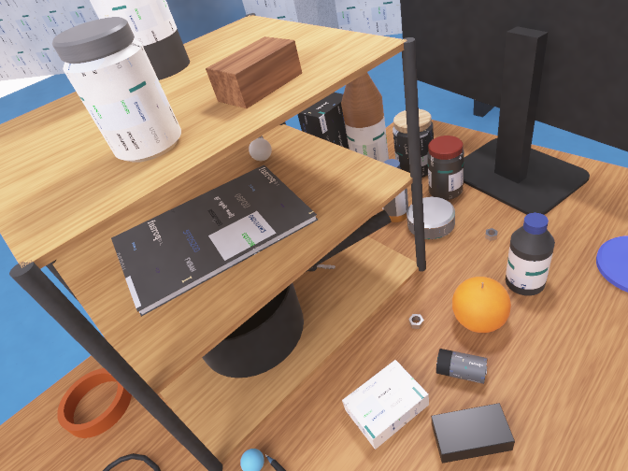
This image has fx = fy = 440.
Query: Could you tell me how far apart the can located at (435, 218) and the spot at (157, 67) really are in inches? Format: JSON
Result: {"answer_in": 19.0}
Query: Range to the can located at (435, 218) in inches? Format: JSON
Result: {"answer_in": 29.5}
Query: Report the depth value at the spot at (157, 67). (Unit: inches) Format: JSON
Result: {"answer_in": 20.5}
